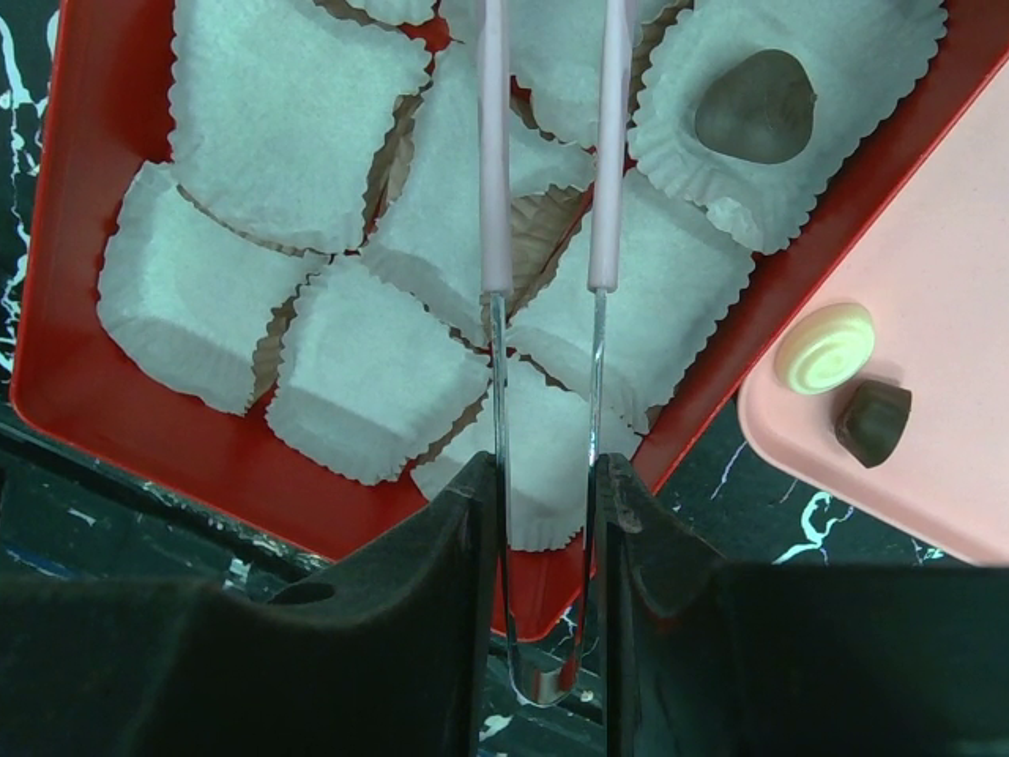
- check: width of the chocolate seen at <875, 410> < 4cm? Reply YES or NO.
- YES
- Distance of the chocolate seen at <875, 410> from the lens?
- 24.3cm
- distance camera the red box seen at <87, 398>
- 23.9cm
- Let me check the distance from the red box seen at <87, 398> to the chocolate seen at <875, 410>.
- 28.0cm
